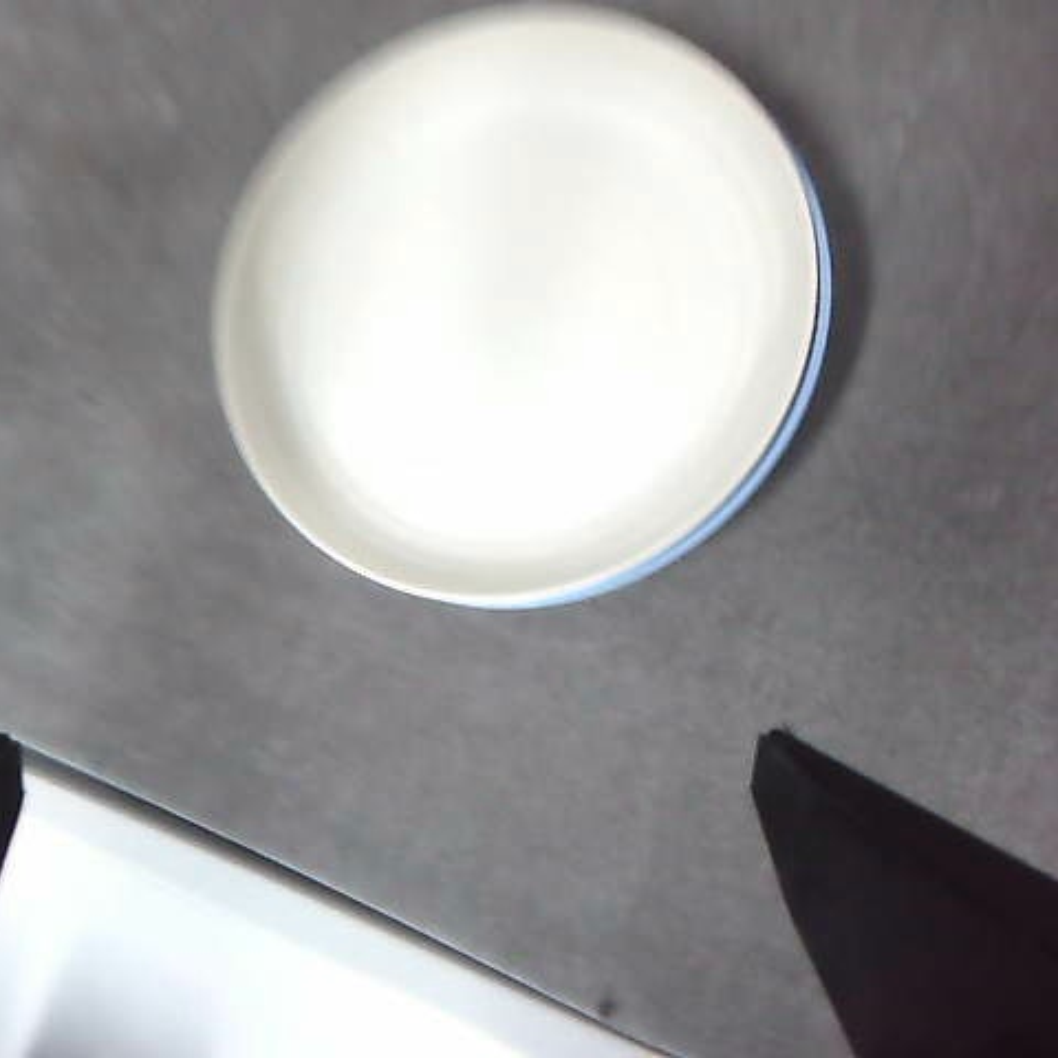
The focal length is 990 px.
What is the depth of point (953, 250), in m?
0.308
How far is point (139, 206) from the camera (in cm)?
43.7
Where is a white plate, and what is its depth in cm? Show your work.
Position in the image: (514, 298)
Opposite edges: (258, 483), (781, 135)
Apparent size = sqrt((781 - 258)**2 + (483 - 135)**2) = 628 px
Actual size ~ 21.1 cm
Distance = focal length * actual size / apparent size = 990 * 21.1 / 628 = 33.3 cm
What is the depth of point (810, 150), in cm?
32.9
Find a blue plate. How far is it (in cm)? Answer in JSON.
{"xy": [825, 283], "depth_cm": 30.4}
